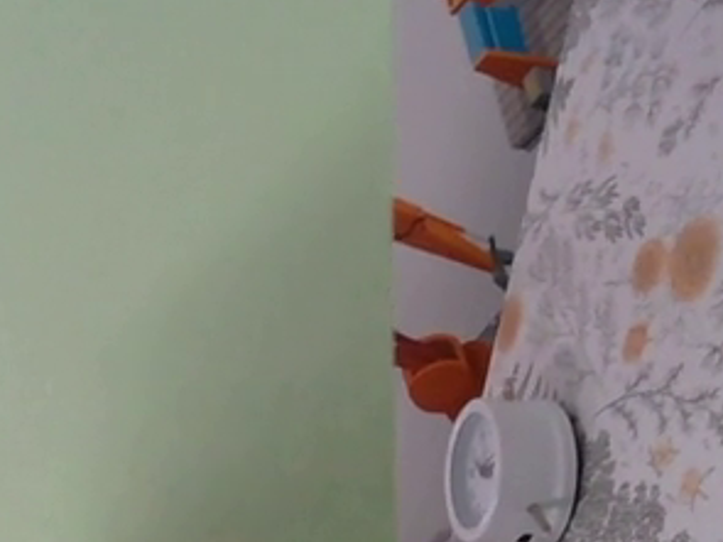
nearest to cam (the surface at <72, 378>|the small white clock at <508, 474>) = surface at <72, 378>
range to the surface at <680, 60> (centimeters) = 50.4
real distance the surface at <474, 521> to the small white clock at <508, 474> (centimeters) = 4.9
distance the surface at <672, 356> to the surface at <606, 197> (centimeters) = 13.3
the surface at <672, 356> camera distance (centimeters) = 44.6
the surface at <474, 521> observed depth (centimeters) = 52.9
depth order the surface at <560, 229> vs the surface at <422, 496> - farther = surface at <422, 496>
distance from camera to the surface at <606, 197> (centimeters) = 55.1
